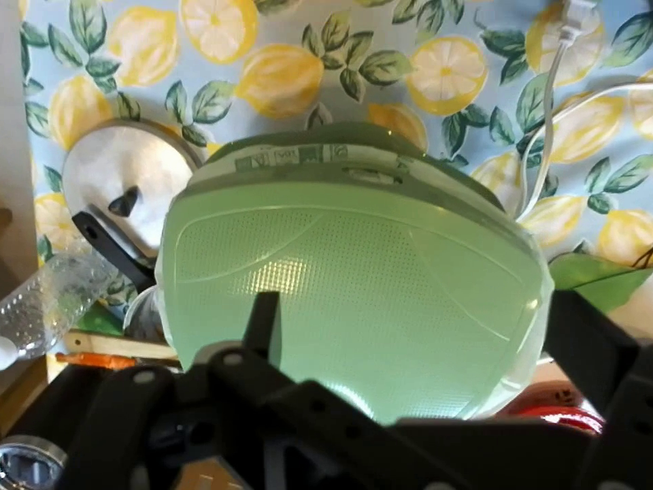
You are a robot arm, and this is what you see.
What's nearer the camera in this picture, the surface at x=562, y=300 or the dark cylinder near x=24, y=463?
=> the surface at x=562, y=300
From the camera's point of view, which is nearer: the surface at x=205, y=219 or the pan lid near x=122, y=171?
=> the surface at x=205, y=219
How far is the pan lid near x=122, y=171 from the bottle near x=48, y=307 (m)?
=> 0.158 m
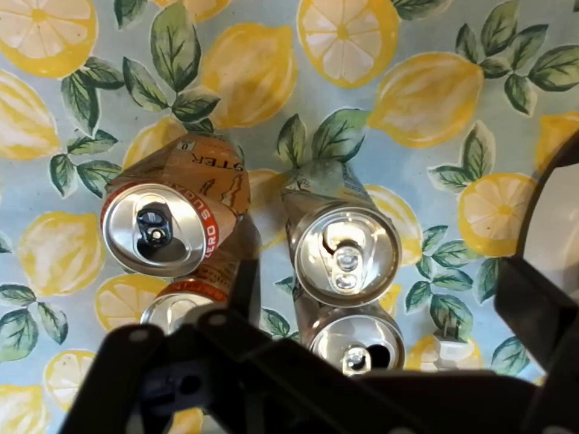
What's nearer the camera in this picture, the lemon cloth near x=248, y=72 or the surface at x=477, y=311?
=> the lemon cloth near x=248, y=72
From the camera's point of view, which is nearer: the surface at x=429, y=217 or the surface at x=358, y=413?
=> the surface at x=358, y=413
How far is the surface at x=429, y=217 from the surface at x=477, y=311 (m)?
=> 0.104 m
